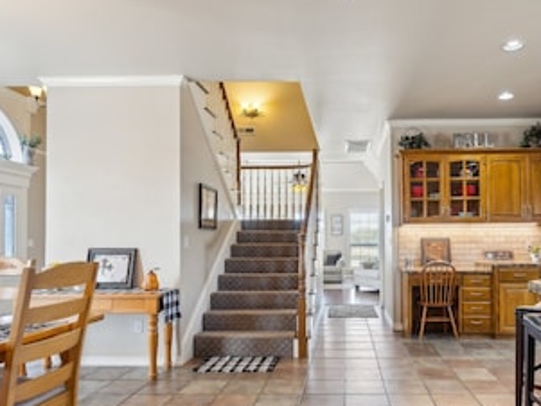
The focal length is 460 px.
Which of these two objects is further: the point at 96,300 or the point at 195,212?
the point at 195,212

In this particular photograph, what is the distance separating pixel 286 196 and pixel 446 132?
335 centimetres

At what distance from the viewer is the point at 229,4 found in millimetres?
3443

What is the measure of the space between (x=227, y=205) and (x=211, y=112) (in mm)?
1246

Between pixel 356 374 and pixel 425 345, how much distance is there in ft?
4.52

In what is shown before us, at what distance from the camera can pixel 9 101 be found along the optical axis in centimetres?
731

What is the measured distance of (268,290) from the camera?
18.3ft

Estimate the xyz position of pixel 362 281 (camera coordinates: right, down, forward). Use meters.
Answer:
(2.36, 2.00, 11.17)

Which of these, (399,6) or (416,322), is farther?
(416,322)

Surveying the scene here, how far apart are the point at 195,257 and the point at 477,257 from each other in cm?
365

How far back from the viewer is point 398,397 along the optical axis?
127 inches

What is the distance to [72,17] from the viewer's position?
149 inches

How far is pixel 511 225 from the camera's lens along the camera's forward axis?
225 inches

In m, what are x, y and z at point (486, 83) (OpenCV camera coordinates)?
(2.26, -1.23, 4.65)

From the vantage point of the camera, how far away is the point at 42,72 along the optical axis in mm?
4950

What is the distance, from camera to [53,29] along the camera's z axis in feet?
13.2

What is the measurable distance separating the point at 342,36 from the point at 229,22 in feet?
2.89

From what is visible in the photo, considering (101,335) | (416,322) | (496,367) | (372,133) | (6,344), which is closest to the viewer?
(6,344)

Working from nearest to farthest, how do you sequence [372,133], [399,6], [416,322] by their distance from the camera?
[399,6]
[416,322]
[372,133]

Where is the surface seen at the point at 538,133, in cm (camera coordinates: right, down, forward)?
(347, -88, 559)

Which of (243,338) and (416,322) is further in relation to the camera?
(416,322)

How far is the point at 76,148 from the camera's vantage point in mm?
4972

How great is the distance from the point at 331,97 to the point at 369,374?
3.16 meters
